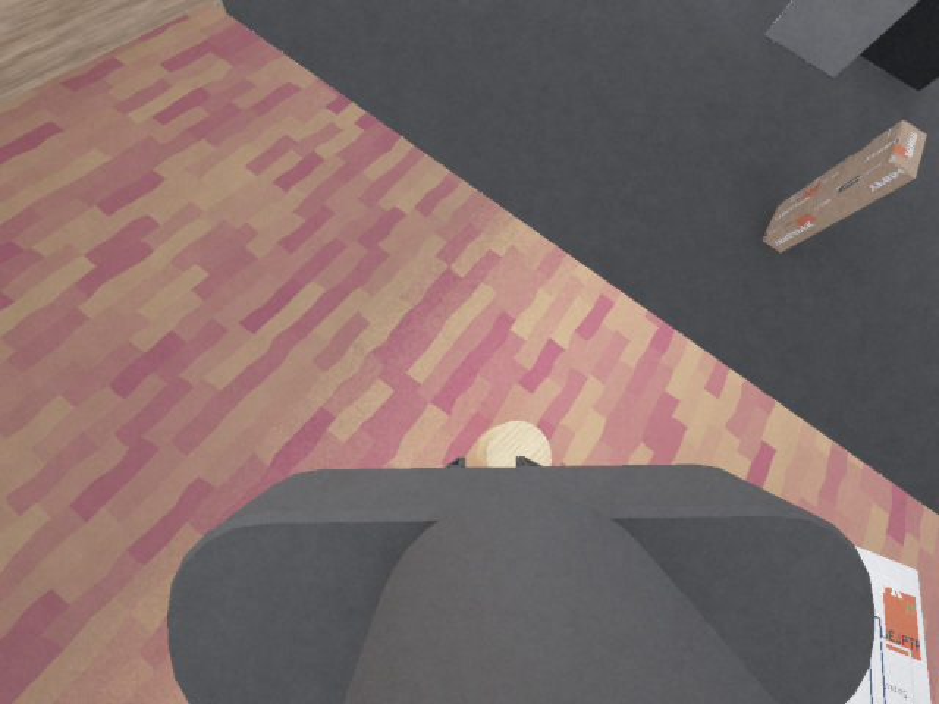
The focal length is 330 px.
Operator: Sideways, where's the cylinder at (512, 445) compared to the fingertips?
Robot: right 18 mm
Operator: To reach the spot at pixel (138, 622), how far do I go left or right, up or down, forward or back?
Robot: left 201 mm, down 104 mm, forward 30 mm
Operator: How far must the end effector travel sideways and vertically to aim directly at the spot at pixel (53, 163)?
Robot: left 342 mm, up 201 mm
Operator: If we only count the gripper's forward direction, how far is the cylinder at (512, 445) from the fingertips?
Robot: 54 mm
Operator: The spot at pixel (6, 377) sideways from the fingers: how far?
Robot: left 313 mm
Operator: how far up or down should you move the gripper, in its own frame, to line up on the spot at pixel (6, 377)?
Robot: up 34 mm
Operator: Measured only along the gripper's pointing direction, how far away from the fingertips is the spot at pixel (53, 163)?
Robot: 110 mm
